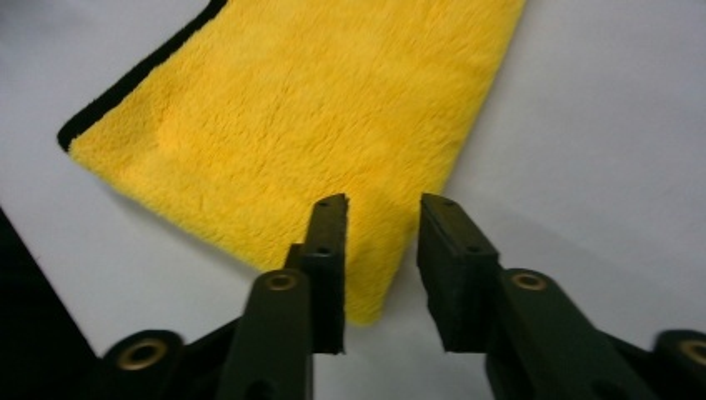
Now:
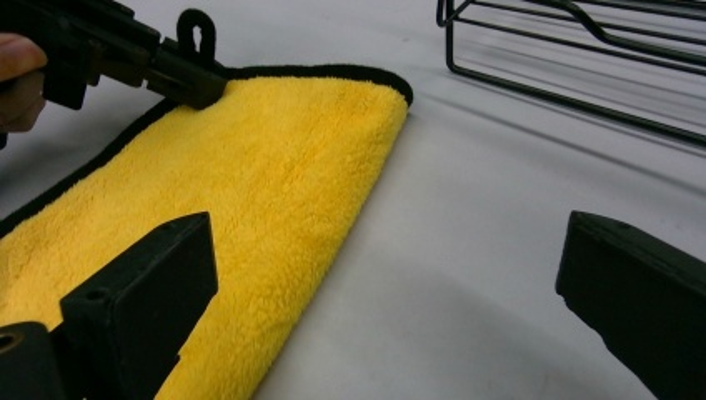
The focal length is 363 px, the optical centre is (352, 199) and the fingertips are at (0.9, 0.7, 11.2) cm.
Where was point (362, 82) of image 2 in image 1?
out of view
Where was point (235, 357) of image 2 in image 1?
[422, 167]
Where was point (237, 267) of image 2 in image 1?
[396, 97]
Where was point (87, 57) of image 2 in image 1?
out of view
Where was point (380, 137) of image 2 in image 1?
out of view
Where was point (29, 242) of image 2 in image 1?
[164, 87]
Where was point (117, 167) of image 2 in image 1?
[228, 19]
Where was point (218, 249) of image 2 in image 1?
[369, 84]
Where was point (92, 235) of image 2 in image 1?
[225, 80]
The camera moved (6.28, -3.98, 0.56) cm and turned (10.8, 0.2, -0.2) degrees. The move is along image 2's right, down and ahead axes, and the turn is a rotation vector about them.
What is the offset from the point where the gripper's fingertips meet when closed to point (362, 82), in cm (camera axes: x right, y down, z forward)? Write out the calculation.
Match in image 1: out of view, so can't triangulate
Estimated depth ≈ 18.3 cm
Right of the camera = (x − centre x) × depth ÷ focal length = (362 − 352) × 18.3 ÷ 363 = 0.5 cm
Down from the camera = (y − centre y) × depth ÷ focal length = (82 − 199) × 18.3 ÷ 363 = -5.9 cm
Offset = (right, down, depth) − fingertips = (0.5, -5.9, 18.3) − (0.9, 0.7, 11.2) = (-0.4, -6.6, 7.1) cm
Between the fingers? no
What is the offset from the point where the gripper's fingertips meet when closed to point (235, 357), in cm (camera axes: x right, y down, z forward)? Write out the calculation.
Match in image 1: (422, 167)
Lens distortion: small
With the camera's turn undone = (422, 167) rotated by (-10.8, -0.2, 0.2) degrees = (421, 236)
Shift in x = 421 − 235 = 186 px
Pixels from centre = 421 − 352 = 69 px
Depth = (focal length × move right − pixels from centre × move ahead) ÷ shift = (363 × 6.28 − 69 × 0.56) ÷ 186 = (2279.64 − 38.64) ÷ 186 = 2241 ÷ 186 = 12.0 cm
Right of the camera = (x − centre x) × depth ÷ focal length = (235 − 352) × 12.0 ÷ 363 = -3.9 cm
Down from the camera = (y − centre y) × depth ÷ focal length = (357 − 199) × 12.0 ÷ 363 = 5.2 cm
Offset = (right, down, depth) − fingertips = (-3.9, 5.2, 12.0) − (0.9, 0.7, 11.2) = (-4.8, 4.5, 0.8) cm
Between the fingers? no
